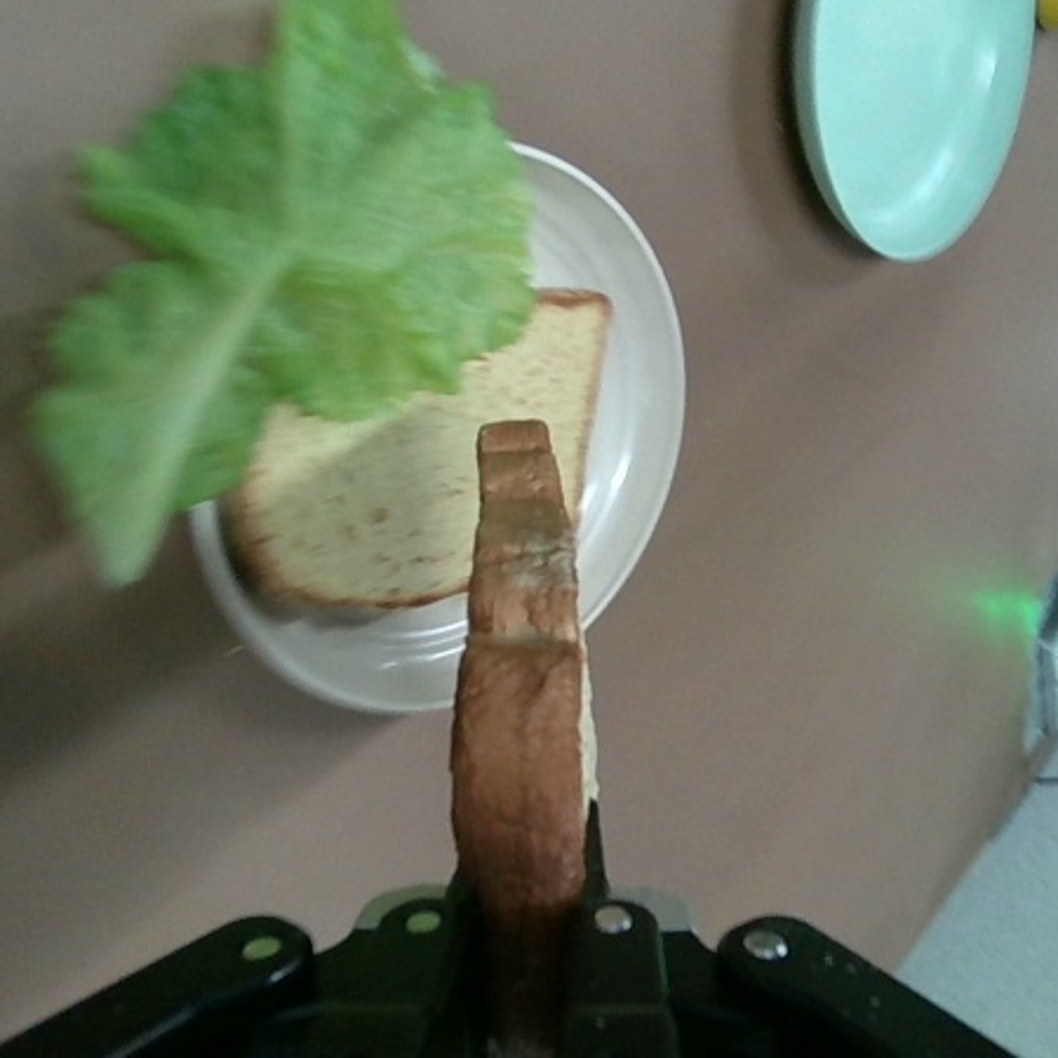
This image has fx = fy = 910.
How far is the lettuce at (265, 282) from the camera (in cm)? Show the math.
Physical span ≈ 9.7 cm
Opposite edges: (163, 106), (345, 419)
Apparent span = √((345 − 163)² + (419 − 106)²) = 362 px
Depth = focal length × physical span / apparent span = 910 × 9.7 / 362 = 24.4 cm
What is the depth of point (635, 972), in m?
0.103
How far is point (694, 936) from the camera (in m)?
0.122
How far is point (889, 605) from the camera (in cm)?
62.4
